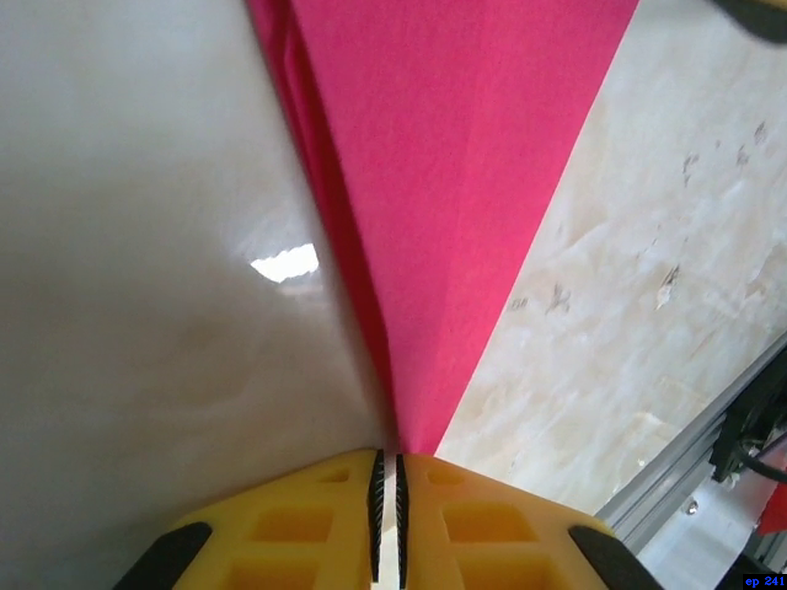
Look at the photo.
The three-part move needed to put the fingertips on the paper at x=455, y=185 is 10 millimeters right, 55 millimeters up and 7 millimeters forward.
